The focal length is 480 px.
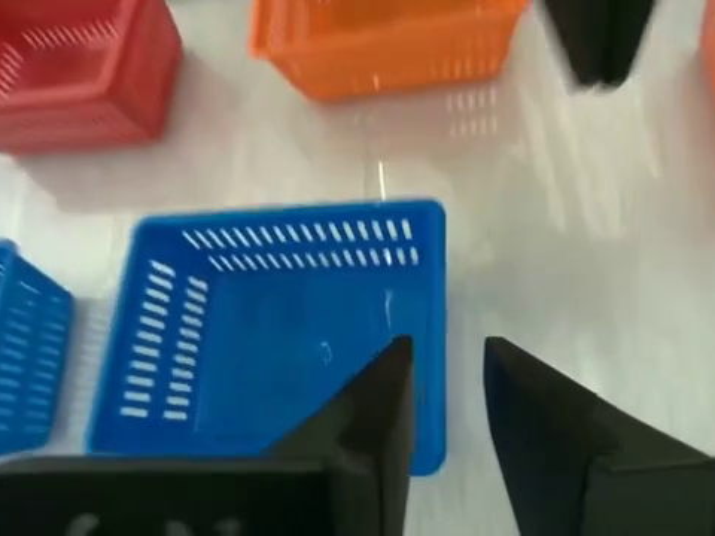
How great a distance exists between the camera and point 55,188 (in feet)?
1.125

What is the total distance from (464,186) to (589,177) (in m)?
0.067

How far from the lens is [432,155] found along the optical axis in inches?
10.89

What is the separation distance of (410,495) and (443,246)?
0.381 feet

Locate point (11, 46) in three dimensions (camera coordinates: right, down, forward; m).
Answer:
(-0.249, -0.160, 0.375)

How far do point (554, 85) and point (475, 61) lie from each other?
50mm

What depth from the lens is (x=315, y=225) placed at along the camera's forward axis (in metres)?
0.230

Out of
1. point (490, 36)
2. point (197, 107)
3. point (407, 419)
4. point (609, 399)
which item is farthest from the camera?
point (197, 107)

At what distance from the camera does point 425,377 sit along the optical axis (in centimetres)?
23.3

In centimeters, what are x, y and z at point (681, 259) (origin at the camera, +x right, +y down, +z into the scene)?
(15.9, -0.4, 22.1)

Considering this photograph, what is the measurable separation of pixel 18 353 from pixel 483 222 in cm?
24.2

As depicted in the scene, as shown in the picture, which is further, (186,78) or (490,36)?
(186,78)

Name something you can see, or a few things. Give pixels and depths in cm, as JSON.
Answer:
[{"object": "blue basket", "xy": [276, 328], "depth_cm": 26.4}]

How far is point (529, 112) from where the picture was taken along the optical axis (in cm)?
26.9

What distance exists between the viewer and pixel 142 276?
23.4cm

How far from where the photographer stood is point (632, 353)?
0.213 meters

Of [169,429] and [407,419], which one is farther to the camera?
[169,429]

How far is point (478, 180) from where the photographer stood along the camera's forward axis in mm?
264
